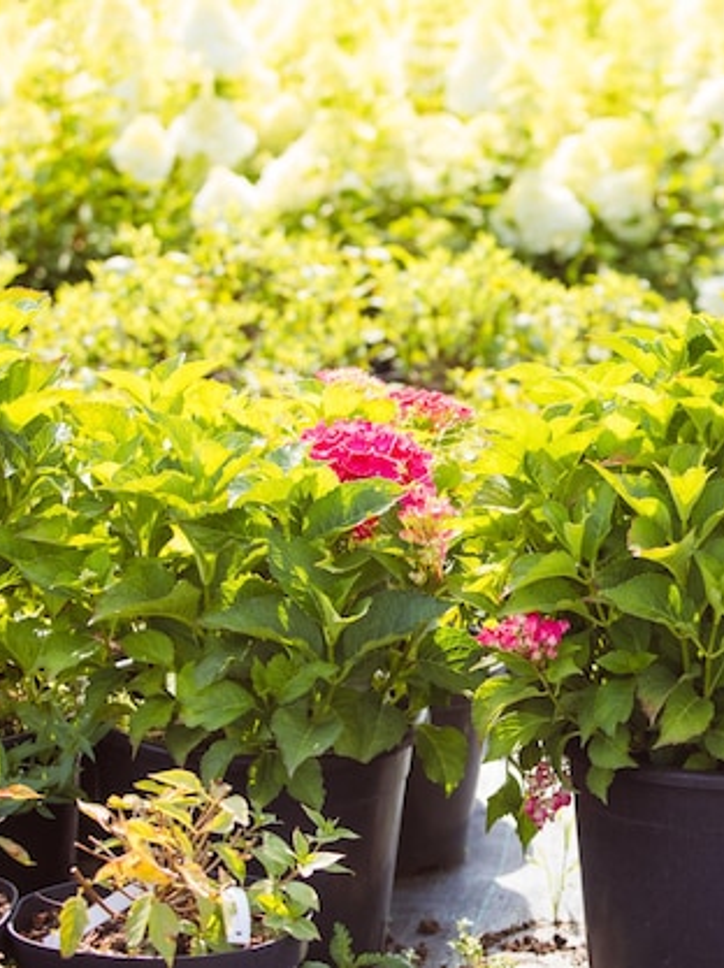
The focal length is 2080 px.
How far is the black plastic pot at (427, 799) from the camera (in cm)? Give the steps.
Endpoints: (457, 696), (426, 876)
Physical size ≈ 31.4 cm
Size in the image = √((457 - 426)² + (876 - 696)²) = 183 px
Depth = focal length × physical size / size in the image = 2080 × 31.4 / 183 = 356.9 cm
